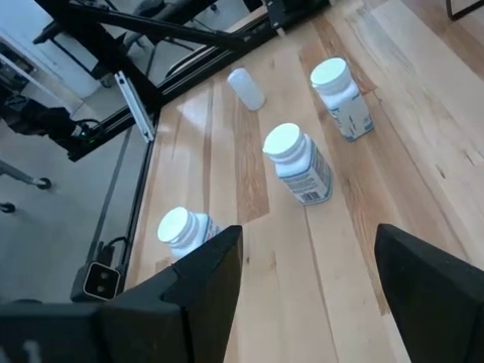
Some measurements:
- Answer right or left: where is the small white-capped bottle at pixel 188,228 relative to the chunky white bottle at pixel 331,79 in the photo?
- Left
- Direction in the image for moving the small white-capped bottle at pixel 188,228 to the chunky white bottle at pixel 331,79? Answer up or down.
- Up
